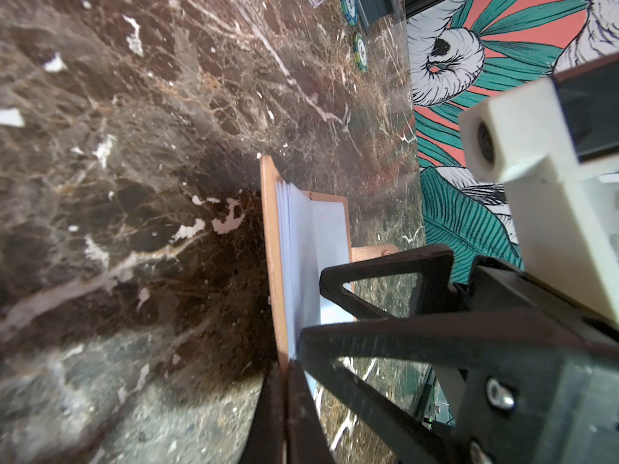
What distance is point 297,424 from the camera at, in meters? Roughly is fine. 0.07 m
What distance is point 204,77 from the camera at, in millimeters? 118 mm
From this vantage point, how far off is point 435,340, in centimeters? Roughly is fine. 9 cm
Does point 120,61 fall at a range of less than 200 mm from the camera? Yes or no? yes
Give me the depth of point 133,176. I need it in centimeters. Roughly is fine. 9 cm
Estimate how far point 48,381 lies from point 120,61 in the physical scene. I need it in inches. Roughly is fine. 4 in
